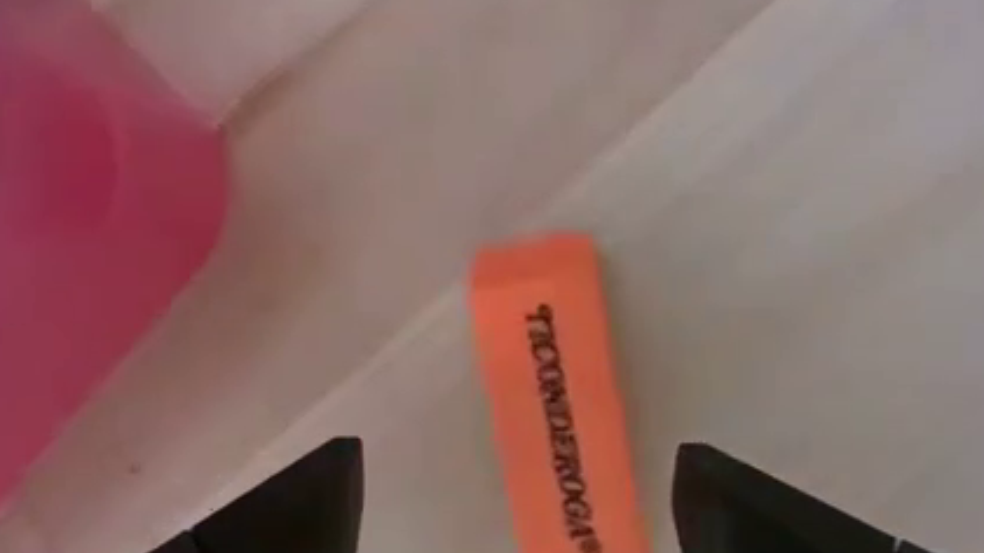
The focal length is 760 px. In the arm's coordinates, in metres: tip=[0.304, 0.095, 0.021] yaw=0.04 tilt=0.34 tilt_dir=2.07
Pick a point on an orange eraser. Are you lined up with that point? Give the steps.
Orange eraser: at (561, 408)
Where the gripper would land: (523, 447)
Error right in the picture ≈ 0.006 m
Error up in the picture ≈ 0.007 m
Picture right, in the arm's axes = (cos(yaw), sin(yaw)) = (cos(0.04), sin(0.04)) = (0.999, 0.040)
Picture up, in the arm's axes = (-sin(yaw), cos(yaw)) = (-0.040, 0.999)
Move = error right × picture right + error up × picture up = 0.006 × (0.999, 0.040) + 0.007 × (-0.040, 0.999) = (0.006, 0.007) m
Target = tip + move = (0.304, 0.095) + (0.006, 0.007) = (0.310, 0.102) m
Distance to move = √(0.006² + 0.007²) = 0.009 m
Lined up (within 0.02 m)? 0.009 < 0.02, so yes
